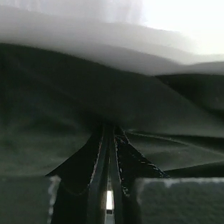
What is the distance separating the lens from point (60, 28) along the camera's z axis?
0.089 metres

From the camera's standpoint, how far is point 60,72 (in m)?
0.117

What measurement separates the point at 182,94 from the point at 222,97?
0.018 meters

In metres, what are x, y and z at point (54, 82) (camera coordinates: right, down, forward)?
(-0.026, -0.013, 0.120)

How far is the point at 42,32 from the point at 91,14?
0.019 meters

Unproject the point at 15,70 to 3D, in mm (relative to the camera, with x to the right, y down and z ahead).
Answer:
(-41, -17, 116)

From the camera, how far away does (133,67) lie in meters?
0.106

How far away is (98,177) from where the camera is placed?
0.260 feet

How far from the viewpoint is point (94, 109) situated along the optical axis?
0.431 feet

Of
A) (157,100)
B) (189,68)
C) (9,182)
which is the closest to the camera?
(9,182)

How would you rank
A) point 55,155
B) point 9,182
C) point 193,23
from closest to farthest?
point 9,182, point 193,23, point 55,155

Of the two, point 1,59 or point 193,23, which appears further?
point 1,59

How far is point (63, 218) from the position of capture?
0.038m

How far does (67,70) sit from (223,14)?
65 millimetres

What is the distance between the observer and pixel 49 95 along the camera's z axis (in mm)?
126

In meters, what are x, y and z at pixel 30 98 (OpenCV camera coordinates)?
(-0.038, -0.006, 0.127)

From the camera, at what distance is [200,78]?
123mm

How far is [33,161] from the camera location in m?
0.166

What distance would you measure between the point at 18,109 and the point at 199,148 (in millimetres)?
103

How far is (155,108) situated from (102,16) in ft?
0.192

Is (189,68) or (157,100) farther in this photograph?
(157,100)

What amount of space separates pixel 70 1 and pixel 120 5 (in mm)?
14

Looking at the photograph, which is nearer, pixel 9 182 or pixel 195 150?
pixel 9 182
